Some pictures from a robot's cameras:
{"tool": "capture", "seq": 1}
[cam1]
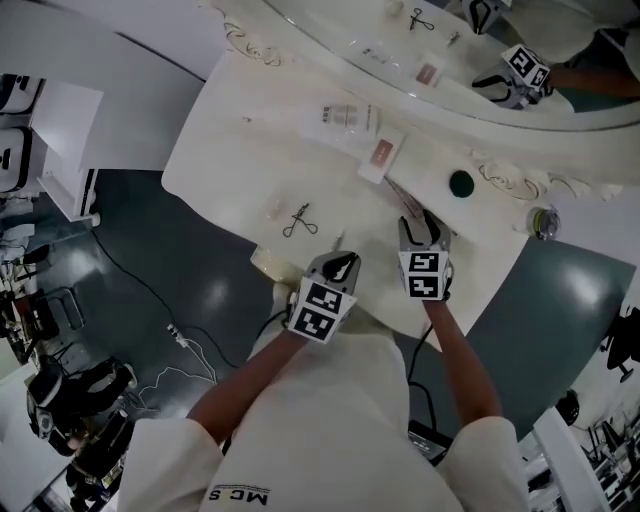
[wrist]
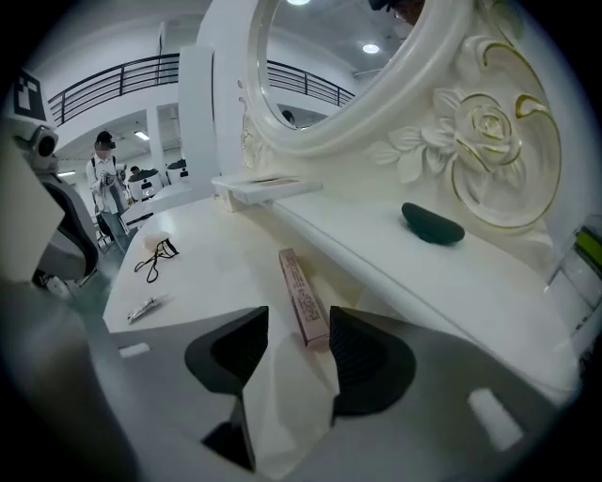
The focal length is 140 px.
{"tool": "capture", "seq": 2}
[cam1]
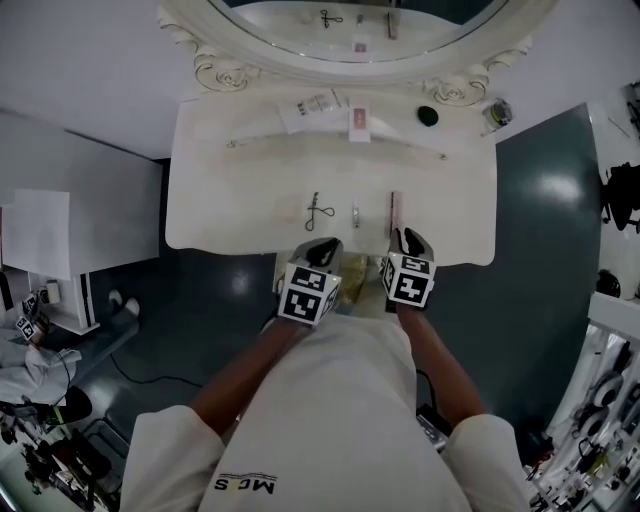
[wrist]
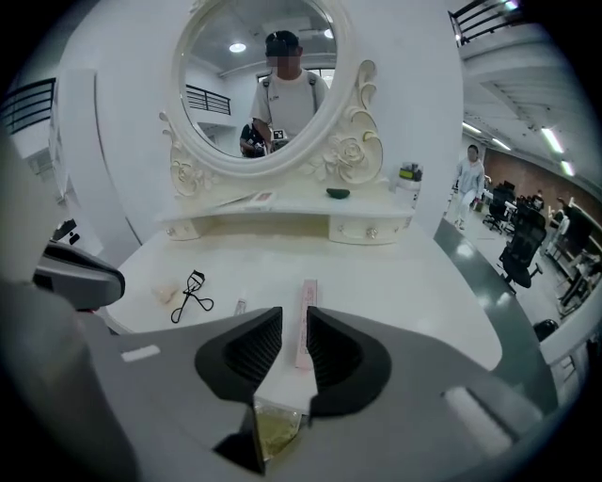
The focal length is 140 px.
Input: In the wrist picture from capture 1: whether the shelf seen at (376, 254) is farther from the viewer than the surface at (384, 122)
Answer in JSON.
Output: {"answer": false}
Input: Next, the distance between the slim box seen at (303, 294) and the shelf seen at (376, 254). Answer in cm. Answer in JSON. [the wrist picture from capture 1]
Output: {"answer_cm": 9}
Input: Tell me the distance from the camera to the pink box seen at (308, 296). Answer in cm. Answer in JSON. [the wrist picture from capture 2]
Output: {"answer_cm": 20}
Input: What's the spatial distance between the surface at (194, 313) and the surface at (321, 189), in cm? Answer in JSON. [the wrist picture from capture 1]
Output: {"answer_cm": 23}
